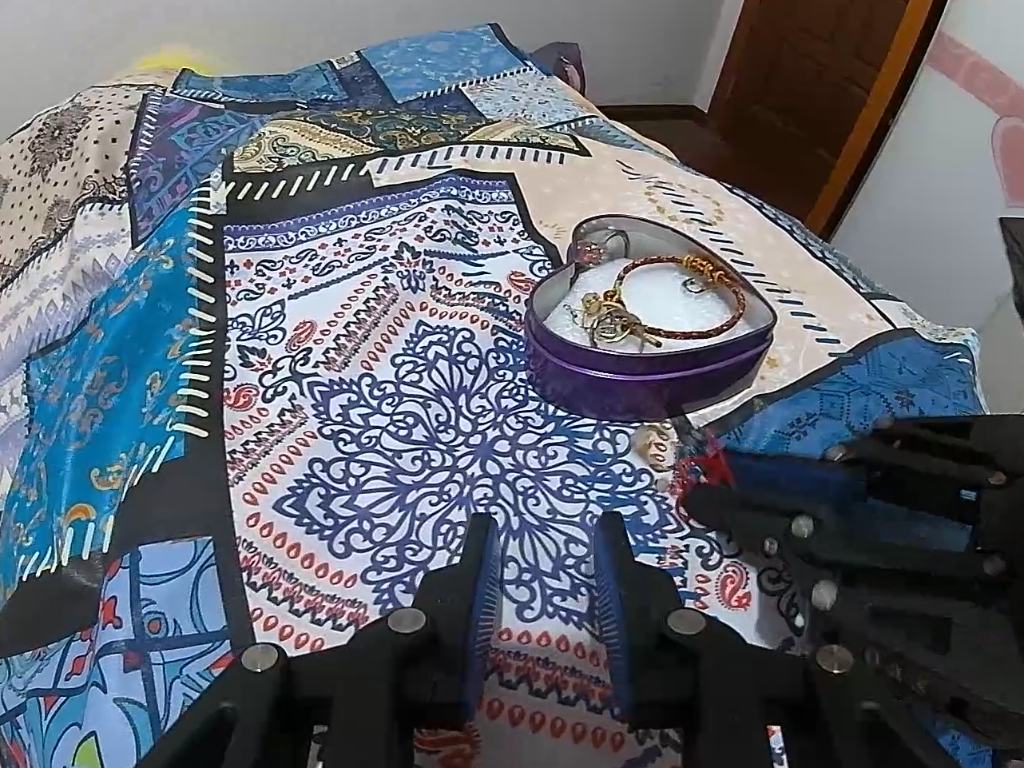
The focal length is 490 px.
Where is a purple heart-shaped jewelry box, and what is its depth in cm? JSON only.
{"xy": [589, 382], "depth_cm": 17.4}
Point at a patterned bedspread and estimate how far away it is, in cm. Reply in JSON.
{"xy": [257, 396], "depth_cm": 15.9}
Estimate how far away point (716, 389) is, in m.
0.187
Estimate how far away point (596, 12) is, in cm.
127.5
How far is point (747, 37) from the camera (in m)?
1.466
